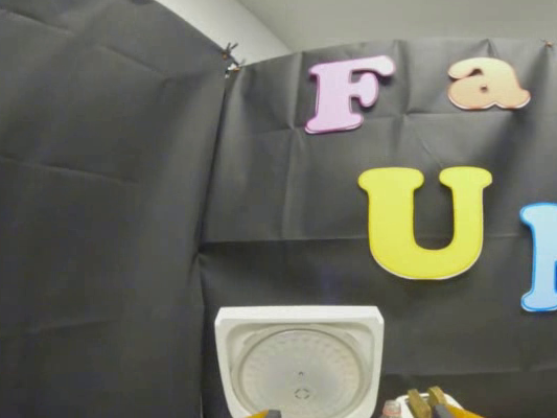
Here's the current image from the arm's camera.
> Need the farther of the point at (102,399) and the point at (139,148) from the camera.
The point at (139,148)
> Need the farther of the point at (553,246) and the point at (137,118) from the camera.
The point at (137,118)
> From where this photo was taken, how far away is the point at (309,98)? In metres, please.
1.157 metres
